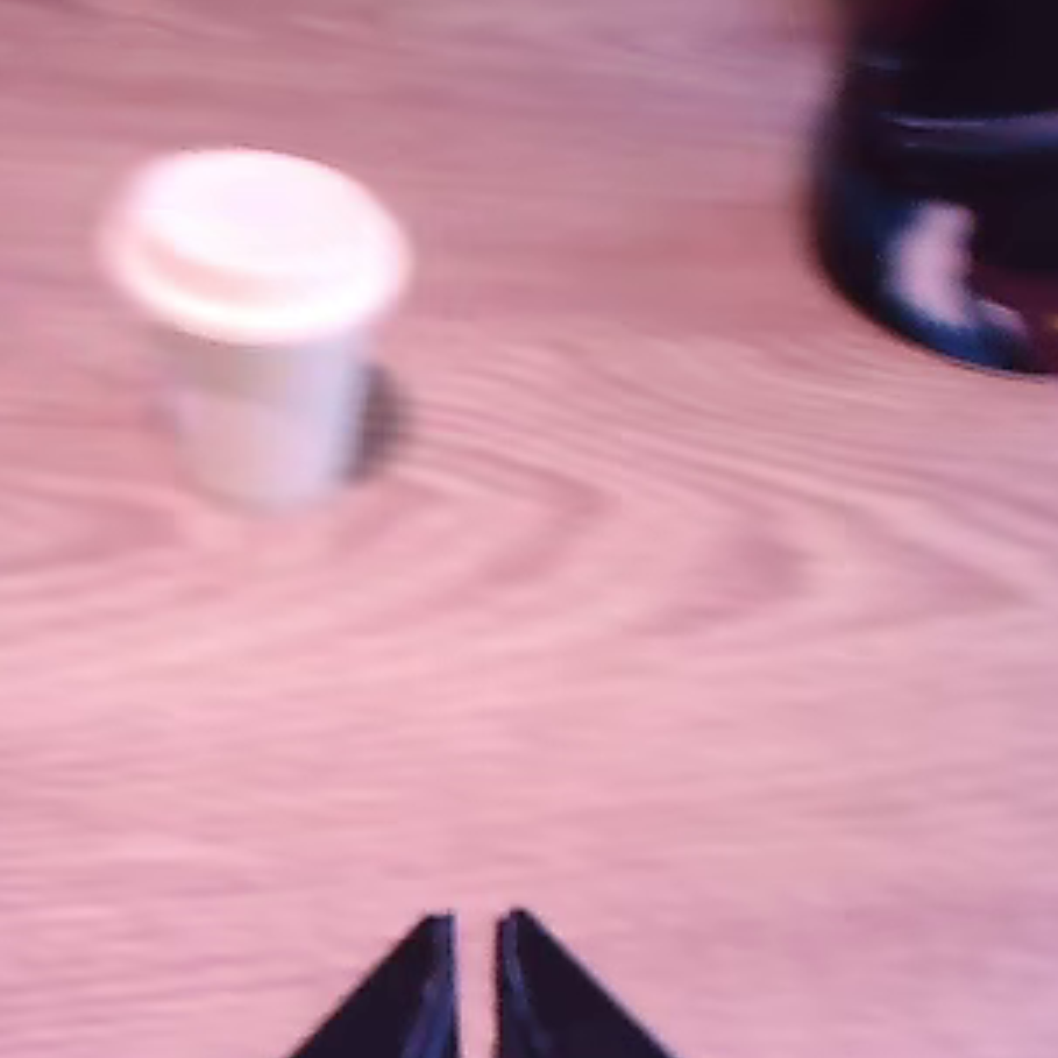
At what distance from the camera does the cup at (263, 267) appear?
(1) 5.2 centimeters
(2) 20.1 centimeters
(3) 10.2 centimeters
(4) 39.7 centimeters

(2)

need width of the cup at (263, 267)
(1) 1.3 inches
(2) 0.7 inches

(1)

